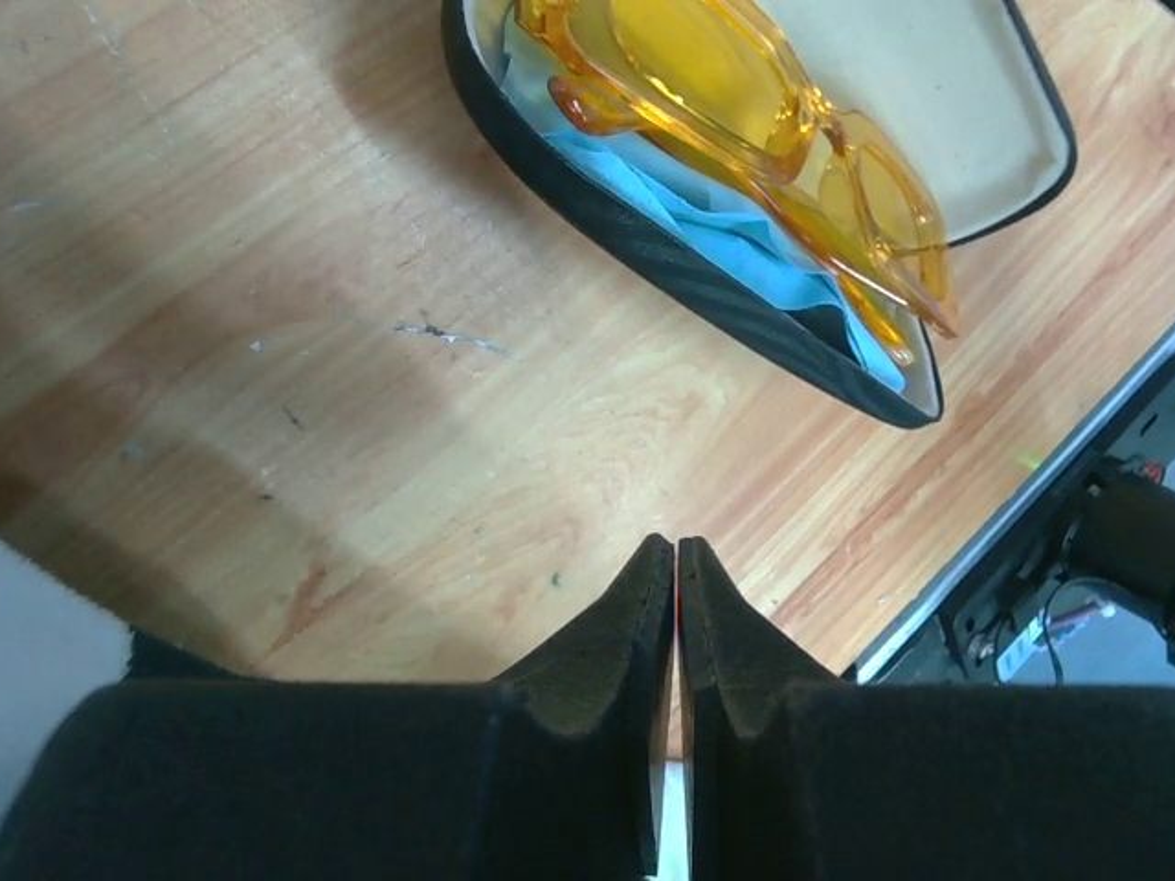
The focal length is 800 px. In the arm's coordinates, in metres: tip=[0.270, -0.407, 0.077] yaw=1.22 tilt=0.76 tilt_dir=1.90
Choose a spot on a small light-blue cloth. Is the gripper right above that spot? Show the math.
Small light-blue cloth: pixel (702, 210)
Spot straight below the gripper: (519, 432)
Offset right in the image ≈ 0.021 m
Offset up in the image ≈ 0.058 m
Image right, in the arm's axes = (cos(yaw), sin(yaw)) = (cos(1.22), sin(1.22)) = (0.344, 0.939)
Image up, in the arm's axes = (-sin(yaw), cos(yaw)) = (-0.939, 0.344)
Move = offset right × image right + offset up × image up = 0.021 × (0.344, 0.939) + 0.058 × (-0.939, 0.344) = (-0.047, 0.040) m
New position = tip + move = (0.270, -0.407) + (-0.047, 0.040) = (0.223, -0.367) m
Distance to move = √((-0.047)² + 0.040²) = 0.062 m
Lined up (within 0.02 m)? 0.062 ≥ 0.02, so no
